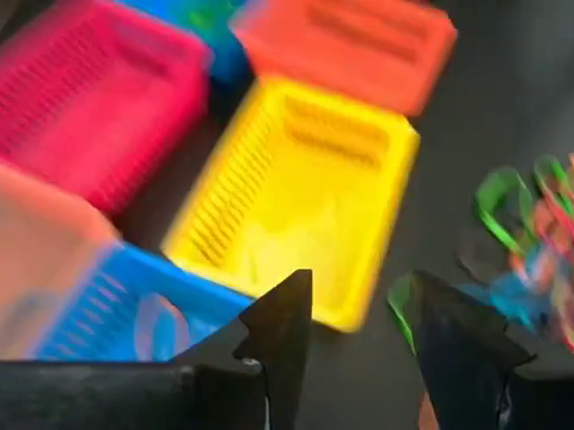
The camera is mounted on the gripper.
In the image, to point at the red basket at <75, 108>, up or down for the end effector?
Answer:
up
What is the forward (approach-axis) distance from the jaw tips to the yellow basket at <291, 208>? Roughly is fine.
Answer:
19 cm
With depth held fixed, what translation aligns the gripper with the blue basket at <121, 324>? Roughly is fine.
Answer:
14 cm left, then 9 cm down
Please report the distance between the lens and the blue basket at <121, 324>. Roughly is fine.
Answer:
25 cm
Do you need to move left to be aligned with the yellow basket at <291, 208>? (yes/no)
Answer:
yes
What's the approach distance from the fingertips to the red basket at <75, 108>? Roughly is fine.
Answer:
24 cm
